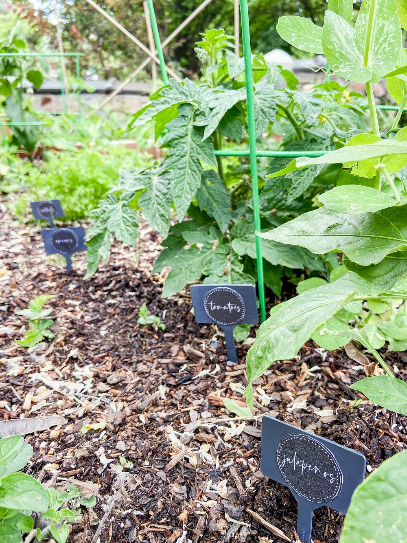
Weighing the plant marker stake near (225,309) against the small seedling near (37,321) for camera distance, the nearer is the plant marker stake.
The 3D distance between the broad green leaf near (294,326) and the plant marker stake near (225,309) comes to 16.8 cm.
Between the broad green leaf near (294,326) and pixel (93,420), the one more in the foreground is the broad green leaf near (294,326).
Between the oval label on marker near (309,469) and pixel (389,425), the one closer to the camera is the oval label on marker near (309,469).
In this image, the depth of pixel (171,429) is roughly 44.4 cm.
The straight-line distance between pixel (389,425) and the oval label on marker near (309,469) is 10.9 cm.
